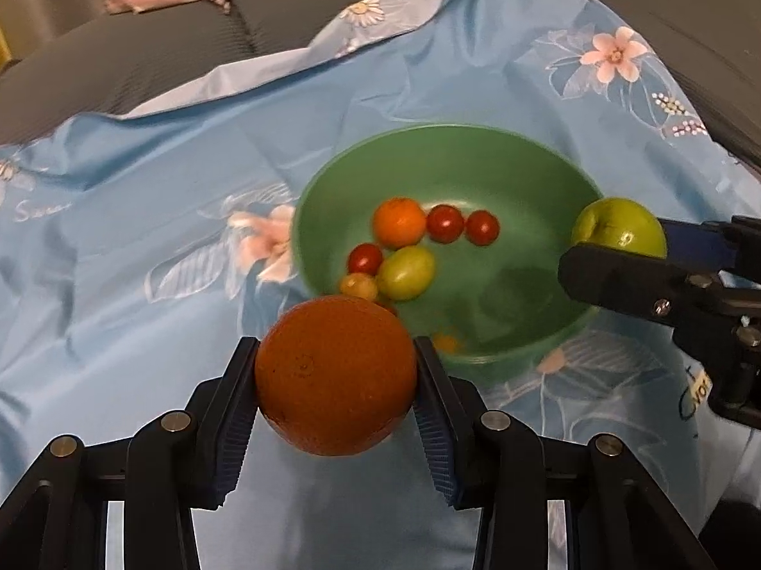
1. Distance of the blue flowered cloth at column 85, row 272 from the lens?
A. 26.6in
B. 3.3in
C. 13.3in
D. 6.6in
C.
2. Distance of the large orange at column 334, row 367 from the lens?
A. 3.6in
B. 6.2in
A.
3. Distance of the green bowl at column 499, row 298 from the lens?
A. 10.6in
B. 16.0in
A.
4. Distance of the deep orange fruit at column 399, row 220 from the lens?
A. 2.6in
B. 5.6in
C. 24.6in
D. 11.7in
D.
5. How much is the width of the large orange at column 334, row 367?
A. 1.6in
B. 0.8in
A.
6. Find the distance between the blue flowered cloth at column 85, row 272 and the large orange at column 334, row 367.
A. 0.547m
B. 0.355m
B.
